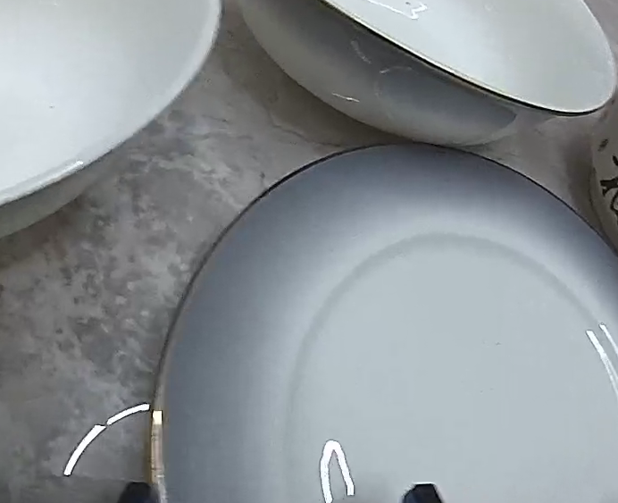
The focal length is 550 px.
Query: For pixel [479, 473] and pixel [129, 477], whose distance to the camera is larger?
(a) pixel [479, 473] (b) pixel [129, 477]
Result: a
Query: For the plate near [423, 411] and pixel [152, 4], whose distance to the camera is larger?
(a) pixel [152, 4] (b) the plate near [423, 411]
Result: b
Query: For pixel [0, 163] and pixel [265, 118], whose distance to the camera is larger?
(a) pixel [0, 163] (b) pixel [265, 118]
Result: b
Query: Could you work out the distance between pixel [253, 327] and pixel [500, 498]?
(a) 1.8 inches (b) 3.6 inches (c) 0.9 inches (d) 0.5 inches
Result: b
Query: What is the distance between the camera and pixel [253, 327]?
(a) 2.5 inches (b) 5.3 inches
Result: b
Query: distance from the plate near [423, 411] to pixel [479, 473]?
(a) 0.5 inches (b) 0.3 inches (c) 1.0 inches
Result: c
